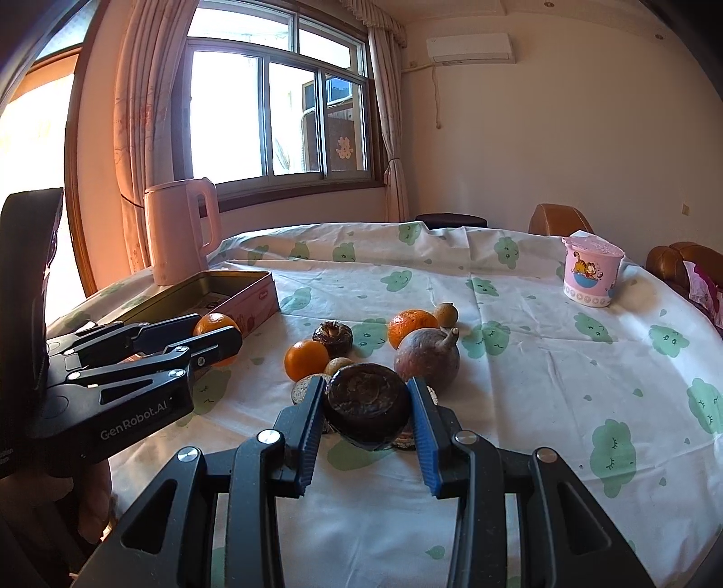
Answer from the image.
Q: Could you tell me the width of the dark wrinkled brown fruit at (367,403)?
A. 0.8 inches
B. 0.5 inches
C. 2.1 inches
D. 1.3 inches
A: D
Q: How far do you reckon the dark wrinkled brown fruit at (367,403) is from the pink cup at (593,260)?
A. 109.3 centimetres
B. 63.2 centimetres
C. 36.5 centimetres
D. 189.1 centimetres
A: C
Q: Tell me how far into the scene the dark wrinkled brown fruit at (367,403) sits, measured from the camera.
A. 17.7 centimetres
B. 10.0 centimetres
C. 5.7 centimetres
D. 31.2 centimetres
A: B
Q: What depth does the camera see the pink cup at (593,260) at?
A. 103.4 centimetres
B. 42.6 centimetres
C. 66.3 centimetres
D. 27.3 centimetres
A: D
